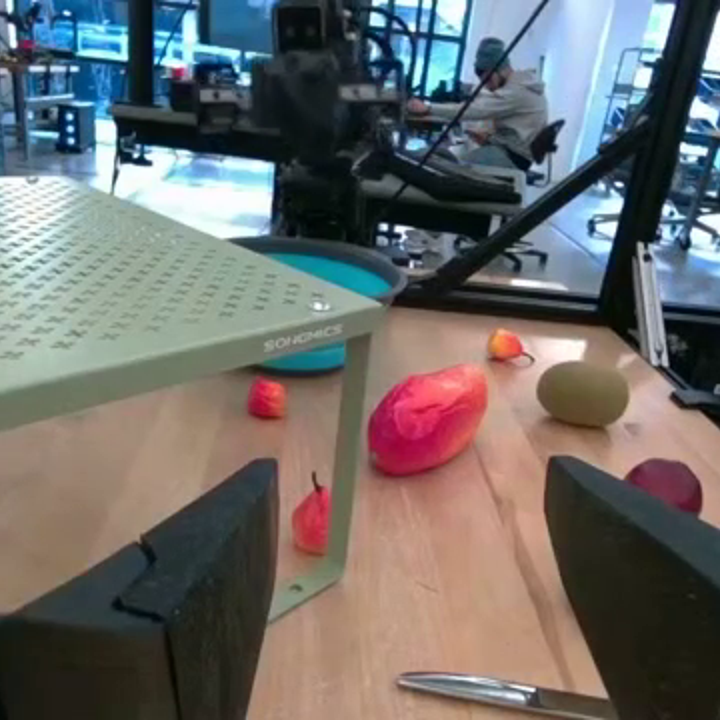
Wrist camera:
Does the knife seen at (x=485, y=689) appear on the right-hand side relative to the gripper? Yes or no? Yes
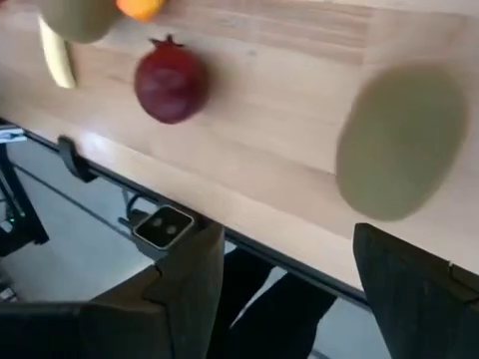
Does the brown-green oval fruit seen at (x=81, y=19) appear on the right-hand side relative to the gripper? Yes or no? No
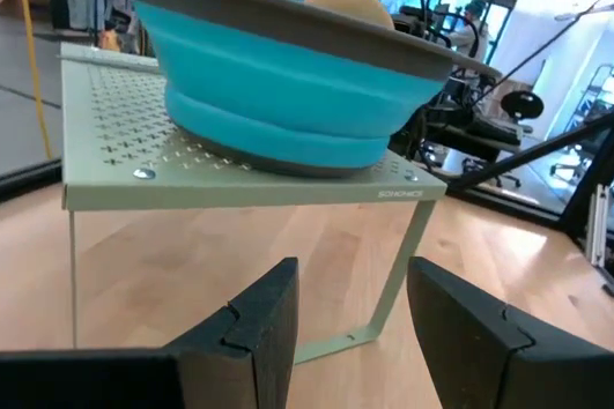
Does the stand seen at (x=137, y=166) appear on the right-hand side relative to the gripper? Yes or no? No
